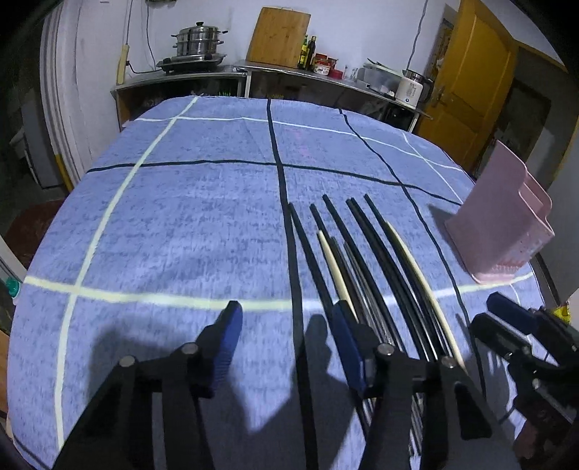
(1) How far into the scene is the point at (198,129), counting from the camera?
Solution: 270 mm
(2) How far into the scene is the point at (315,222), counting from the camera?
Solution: 189 mm
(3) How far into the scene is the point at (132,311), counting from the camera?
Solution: 111 mm
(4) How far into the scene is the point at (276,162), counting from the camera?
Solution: 237 mm
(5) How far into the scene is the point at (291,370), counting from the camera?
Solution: 112 mm
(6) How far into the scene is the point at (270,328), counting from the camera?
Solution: 126 mm
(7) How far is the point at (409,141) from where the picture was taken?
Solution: 438 mm
